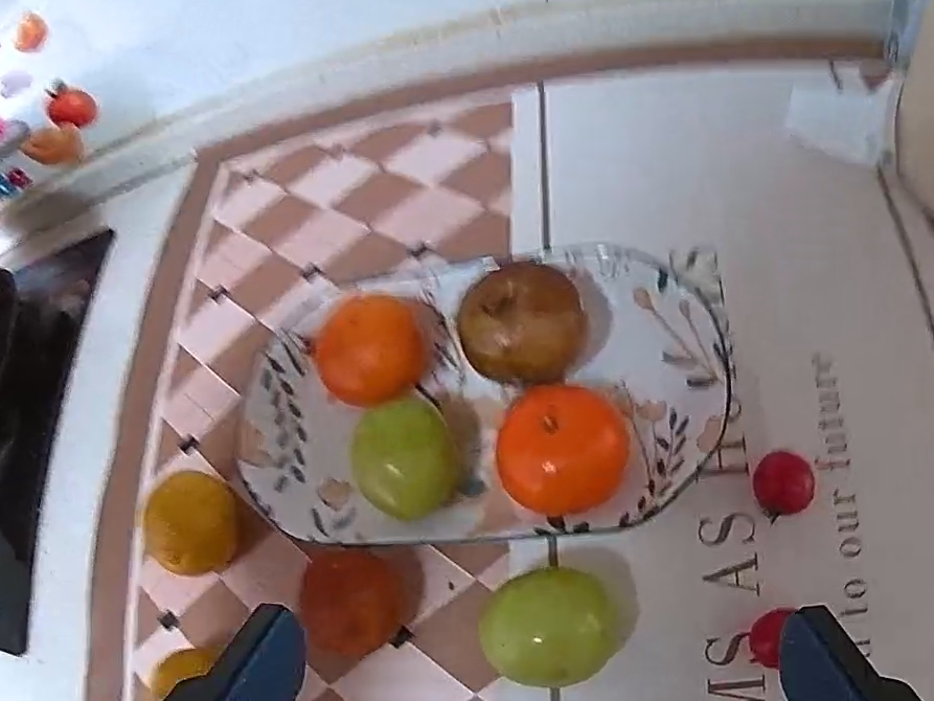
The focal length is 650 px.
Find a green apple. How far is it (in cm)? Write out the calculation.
Pixel: (546, 628)
Edge pixels: (479, 627), (615, 627)
Apparent size = 615 - 479 = 136 px
Real size ≈ 5.9 cm
Distance from the camera = focal length * real size / apparent size = 650 * 5.9 / 136 = 28.2 cm
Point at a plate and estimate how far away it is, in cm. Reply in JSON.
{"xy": [657, 354], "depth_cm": 33.4}
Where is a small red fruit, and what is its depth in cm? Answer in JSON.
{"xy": [784, 481], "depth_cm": 28.5}
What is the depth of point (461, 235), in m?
0.402
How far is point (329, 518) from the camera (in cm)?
33.4
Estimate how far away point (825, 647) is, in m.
0.091
